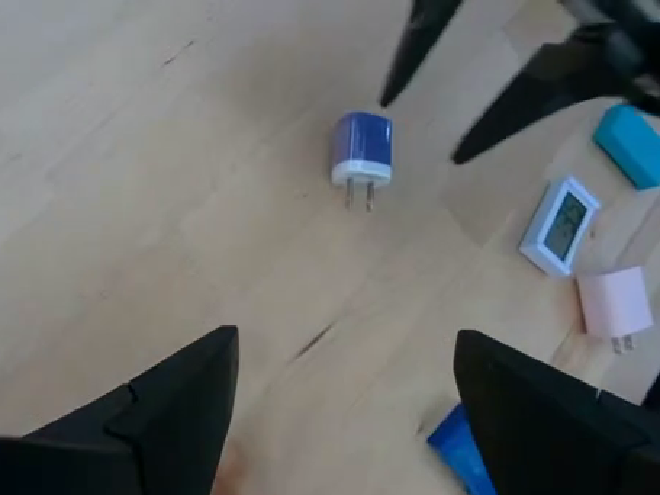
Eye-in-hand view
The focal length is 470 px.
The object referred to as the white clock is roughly 6.8 cm long.
